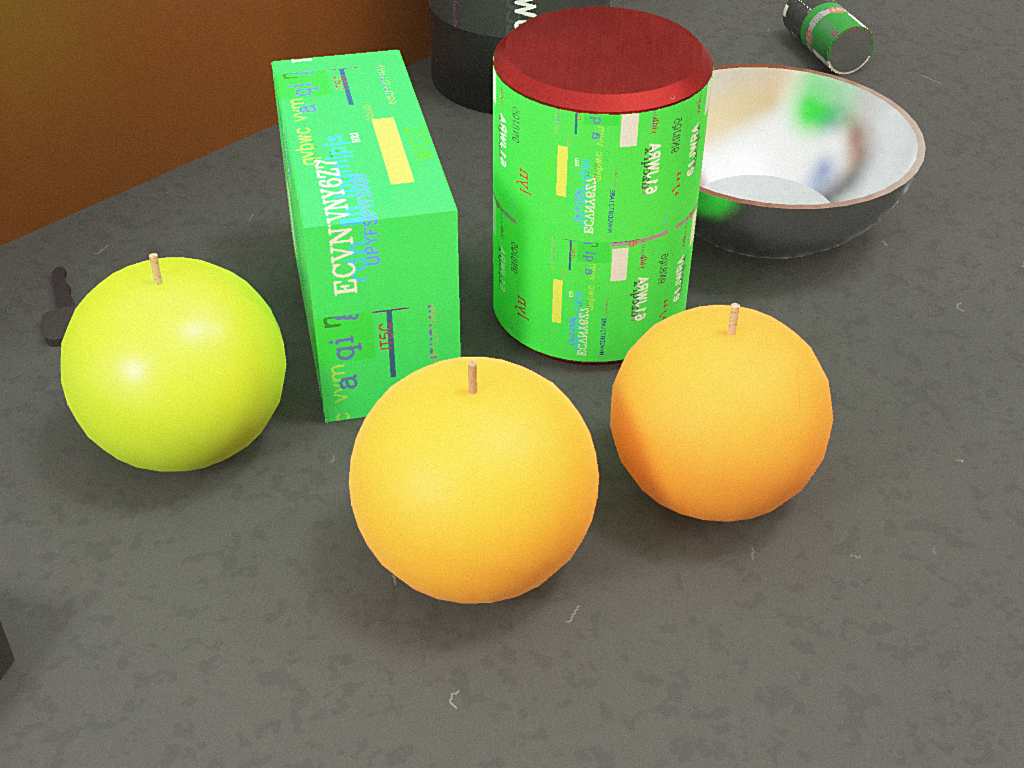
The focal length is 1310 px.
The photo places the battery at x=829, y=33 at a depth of 65 cm.
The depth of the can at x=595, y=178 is 43 cm.
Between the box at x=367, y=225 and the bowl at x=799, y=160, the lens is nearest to the box.
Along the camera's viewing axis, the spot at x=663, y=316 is 47 cm out.
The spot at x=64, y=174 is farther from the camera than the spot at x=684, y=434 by 16 cm.
